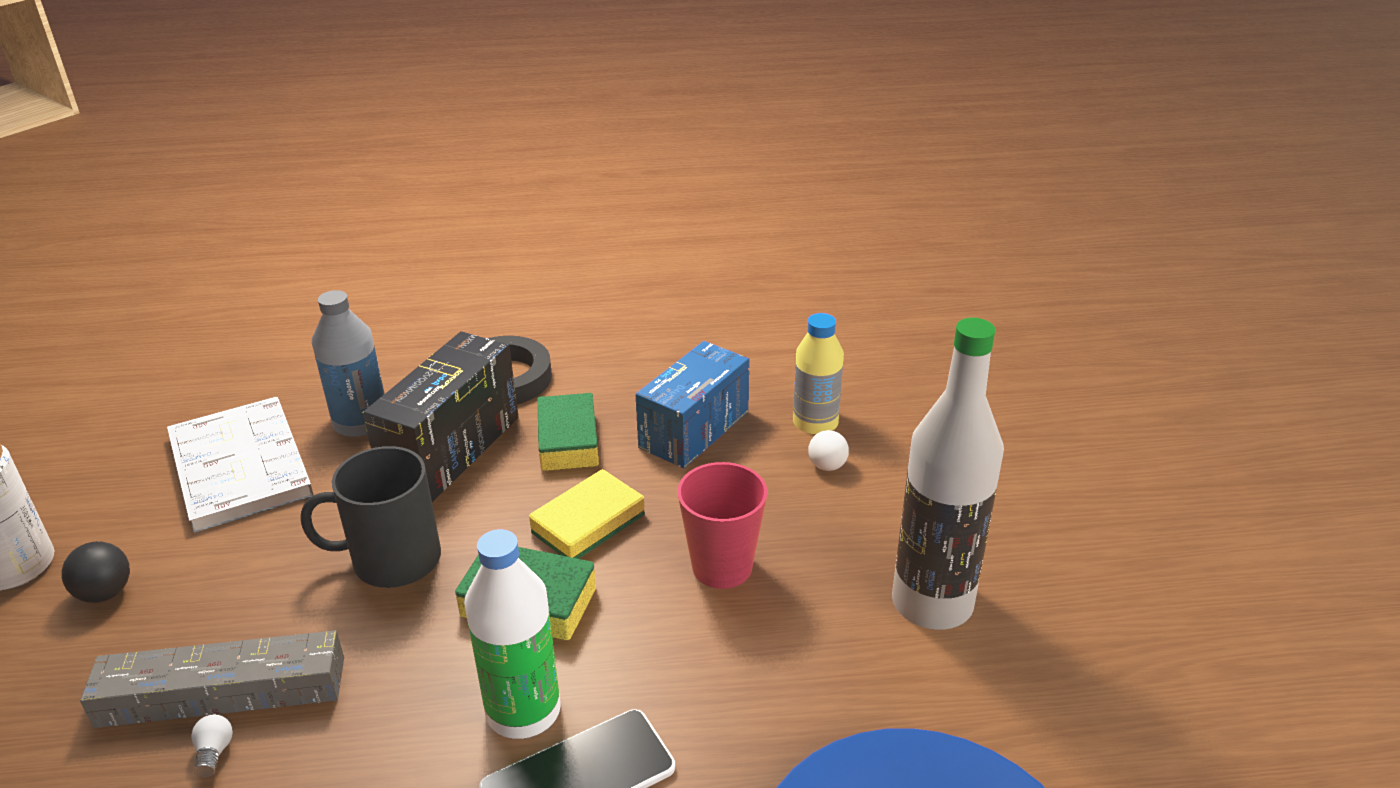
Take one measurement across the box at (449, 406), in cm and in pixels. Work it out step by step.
True span ≈ 11.7 cm
Opposite edges: (414, 369), (487, 446)
Span in pixels = √((487 − 414)² + (446 − 369)²) = 106 px
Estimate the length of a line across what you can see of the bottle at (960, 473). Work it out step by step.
True span ≈ 7.3 cm
Opposite edges: (908, 465), (997, 480)
Span in pixels = √((997 − 908)² + (480 − 465)²) = 90 px
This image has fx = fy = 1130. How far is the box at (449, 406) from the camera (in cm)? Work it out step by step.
Depth = focal length × true span / span in pixels = 1130 × 11.7 / 106 = 124.7 cm
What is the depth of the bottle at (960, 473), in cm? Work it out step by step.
Depth = focal length × true span / span in pixels = 1130 × 7.3 / 90 = 91.7 cm
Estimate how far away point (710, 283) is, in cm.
153.5
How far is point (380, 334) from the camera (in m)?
1.44
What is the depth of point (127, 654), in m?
0.97
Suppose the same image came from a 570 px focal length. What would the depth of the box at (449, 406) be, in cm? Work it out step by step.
Depth = focal length × true span / span in pixels = 570 × 11.7 / 106 = 62.9 cm
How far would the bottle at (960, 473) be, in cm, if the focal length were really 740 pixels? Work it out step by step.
Depth = focal length × true span / span in pixels = 740 × 7.3 / 90 = 60.0 cm
